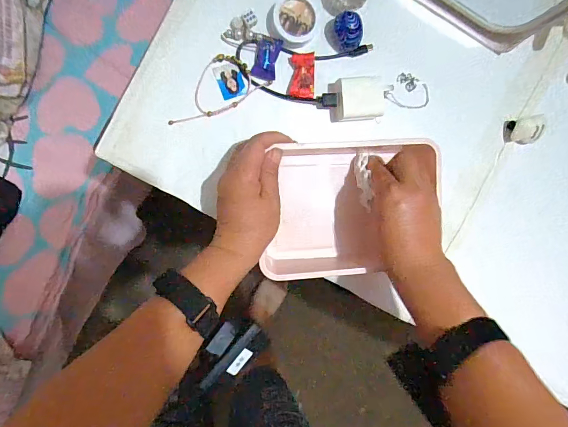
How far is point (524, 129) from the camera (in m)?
0.433
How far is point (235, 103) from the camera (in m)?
0.385
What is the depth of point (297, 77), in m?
0.392
